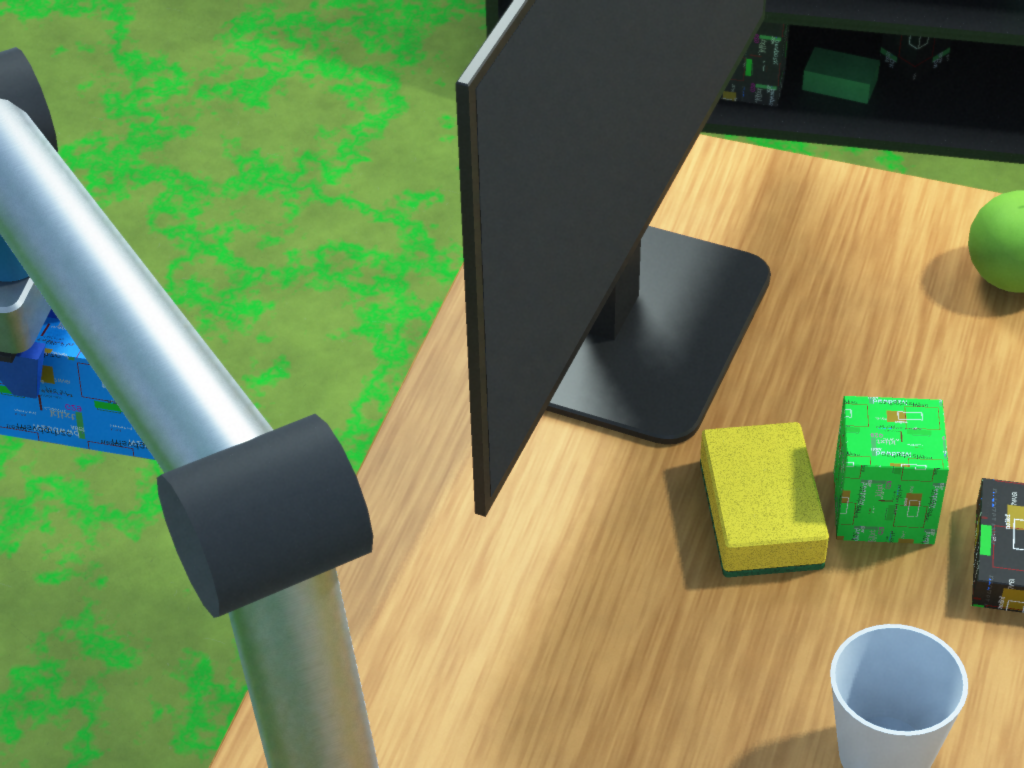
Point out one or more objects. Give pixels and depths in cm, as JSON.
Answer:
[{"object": "monitor", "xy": [579, 214], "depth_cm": 148.2}, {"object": "cup", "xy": [895, 696], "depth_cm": 145.3}]

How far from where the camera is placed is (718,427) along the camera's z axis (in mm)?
1656

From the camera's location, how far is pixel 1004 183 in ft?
9.238

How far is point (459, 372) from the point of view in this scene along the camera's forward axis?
170.1cm

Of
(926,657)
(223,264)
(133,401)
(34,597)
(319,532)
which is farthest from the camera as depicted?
(223,264)

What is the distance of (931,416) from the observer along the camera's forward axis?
1.548 metres

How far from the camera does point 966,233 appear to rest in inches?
70.93

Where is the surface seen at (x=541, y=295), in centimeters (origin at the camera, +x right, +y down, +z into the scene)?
(2.0, -5.9, 145.0)

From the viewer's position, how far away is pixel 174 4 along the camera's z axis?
3.113 metres

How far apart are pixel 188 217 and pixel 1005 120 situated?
107.8 centimetres

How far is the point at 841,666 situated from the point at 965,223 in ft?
1.754

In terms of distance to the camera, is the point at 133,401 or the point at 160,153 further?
the point at 160,153

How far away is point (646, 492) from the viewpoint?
63.47 inches

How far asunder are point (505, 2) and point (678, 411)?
1.324 m

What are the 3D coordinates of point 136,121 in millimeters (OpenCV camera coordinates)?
(-505, -353, 2933)

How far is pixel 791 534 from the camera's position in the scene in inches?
60.44

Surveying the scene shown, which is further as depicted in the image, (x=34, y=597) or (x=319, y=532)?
(x=34, y=597)

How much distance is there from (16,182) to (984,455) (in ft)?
2.467
